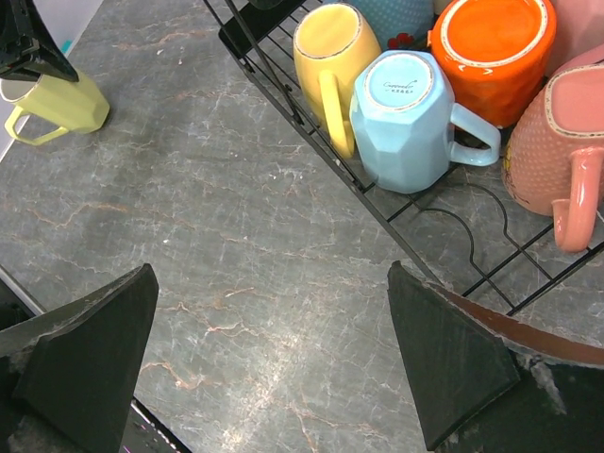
Is there more horizontal room between the light blue cup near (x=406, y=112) and the left edge of the photo than between it and the right edge?

Yes

Which is horizontally closer to the right edge of the image, the pink mug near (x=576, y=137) or the light blue cup?

The pink mug

If the pink mug were shoved to the left across the picture, would it head toward the middle or the edge?

The middle

